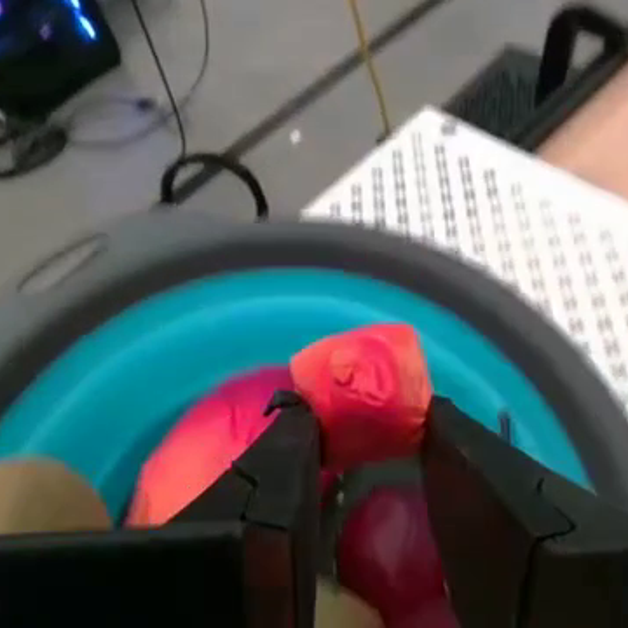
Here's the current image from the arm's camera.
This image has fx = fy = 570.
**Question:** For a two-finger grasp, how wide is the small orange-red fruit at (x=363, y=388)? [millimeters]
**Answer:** 22 mm.

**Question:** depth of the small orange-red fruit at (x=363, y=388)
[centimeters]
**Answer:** 9.7 cm.

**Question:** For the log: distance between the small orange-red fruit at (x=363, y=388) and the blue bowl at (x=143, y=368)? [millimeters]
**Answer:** 125 mm.

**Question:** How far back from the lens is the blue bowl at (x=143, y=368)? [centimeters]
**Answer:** 20.0 cm.

